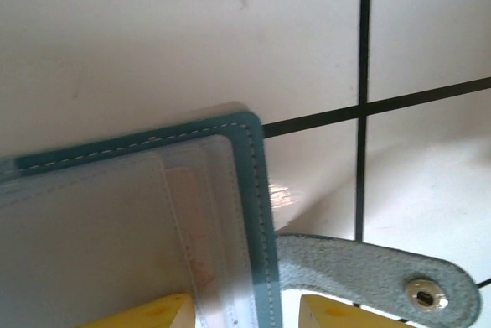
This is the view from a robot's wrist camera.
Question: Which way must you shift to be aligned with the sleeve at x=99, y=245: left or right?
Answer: Left.

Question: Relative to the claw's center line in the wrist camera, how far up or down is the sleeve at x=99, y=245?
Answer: 0.022 m up.

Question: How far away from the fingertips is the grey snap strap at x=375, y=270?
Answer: Approx. 0.040 m.

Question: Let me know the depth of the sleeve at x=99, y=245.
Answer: Approx. 0.084 m.

